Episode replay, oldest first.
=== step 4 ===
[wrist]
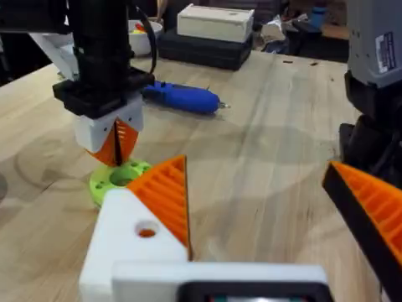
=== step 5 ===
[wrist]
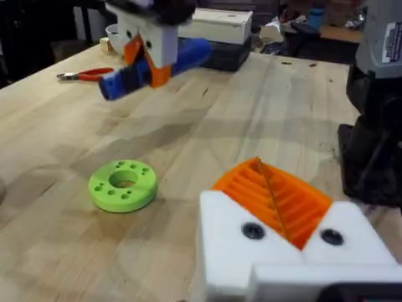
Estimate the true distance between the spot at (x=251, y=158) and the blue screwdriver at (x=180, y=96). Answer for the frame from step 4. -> They're about 190 millimetres apart.
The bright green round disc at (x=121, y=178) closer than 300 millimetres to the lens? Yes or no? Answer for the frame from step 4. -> No
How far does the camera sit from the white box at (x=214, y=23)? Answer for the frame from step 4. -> The camera is 786 millimetres from the white box at (x=214, y=23).
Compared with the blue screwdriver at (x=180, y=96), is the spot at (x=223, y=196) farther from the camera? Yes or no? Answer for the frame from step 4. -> No
